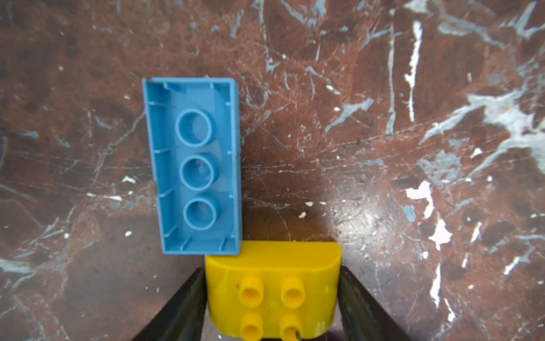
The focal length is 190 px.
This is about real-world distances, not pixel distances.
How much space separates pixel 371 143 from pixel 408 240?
0.050m

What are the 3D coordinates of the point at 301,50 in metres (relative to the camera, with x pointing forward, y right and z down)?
(0.076, 0.012, -0.044)

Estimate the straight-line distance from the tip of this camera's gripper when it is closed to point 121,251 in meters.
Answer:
0.075

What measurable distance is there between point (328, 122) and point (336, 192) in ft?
0.098

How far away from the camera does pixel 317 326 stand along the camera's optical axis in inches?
3.20

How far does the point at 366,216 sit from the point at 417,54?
66 mm

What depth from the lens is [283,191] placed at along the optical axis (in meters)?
0.088

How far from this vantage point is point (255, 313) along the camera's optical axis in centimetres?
7.9

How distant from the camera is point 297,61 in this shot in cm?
7.7

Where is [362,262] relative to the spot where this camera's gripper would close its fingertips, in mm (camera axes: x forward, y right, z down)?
(1, 46, -7)

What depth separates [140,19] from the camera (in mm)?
74

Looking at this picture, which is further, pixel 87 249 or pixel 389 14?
pixel 87 249

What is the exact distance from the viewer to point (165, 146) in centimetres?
7.5

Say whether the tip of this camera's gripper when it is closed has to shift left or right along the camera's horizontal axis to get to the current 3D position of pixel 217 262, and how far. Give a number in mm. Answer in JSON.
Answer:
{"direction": "left", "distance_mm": 22}

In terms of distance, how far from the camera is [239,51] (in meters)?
0.076

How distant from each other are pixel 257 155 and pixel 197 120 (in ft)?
0.091

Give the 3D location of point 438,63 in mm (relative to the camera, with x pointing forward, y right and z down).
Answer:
(76, 67, -40)

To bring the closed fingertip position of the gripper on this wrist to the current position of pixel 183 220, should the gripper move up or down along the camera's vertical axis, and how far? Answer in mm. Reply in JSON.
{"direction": "up", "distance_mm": 31}

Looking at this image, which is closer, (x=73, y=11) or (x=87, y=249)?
(x=73, y=11)

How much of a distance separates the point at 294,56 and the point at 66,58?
92 millimetres

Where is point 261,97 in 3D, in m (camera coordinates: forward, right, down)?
(0.080, -0.004, -0.028)

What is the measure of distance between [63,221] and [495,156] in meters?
0.201

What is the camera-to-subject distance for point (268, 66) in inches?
3.04

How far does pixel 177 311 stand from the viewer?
0.221 feet
